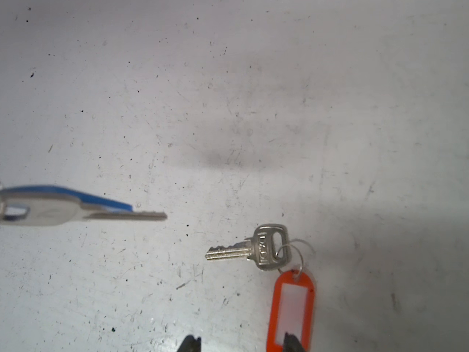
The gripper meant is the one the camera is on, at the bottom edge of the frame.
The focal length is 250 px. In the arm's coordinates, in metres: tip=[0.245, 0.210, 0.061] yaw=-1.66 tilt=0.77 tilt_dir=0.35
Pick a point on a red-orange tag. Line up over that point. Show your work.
Red-orange tag: pixel (290, 313)
Going straight down, the gripper lands at: (270, 321)
Gap right in the picture ≈ 0.012 m
Gap up in the picture ≈ 0.005 m
Picture right, in the arm's axes = (cos(yaw), sin(yaw)) = (cos(-1.66), sin(-1.66)) = (-0.089, -0.996)
Picture up, in the arm's axes = (-sin(yaw), cos(yaw)) = (0.996, -0.089)
Move = gap right × picture right + gap up × picture up = 0.012 × (-0.089, -0.996) + 0.005 × (0.996, -0.089) = (0.004, -0.012) m
Target = tip + move = (0.245, 0.210) + (0.004, -0.012) = (0.249, 0.198) m
Distance to move = √(0.004² + (-0.012)²) = 0.013 m
Lined up before moving (within 0.02 m)? 0.013 < 0.02, so yes
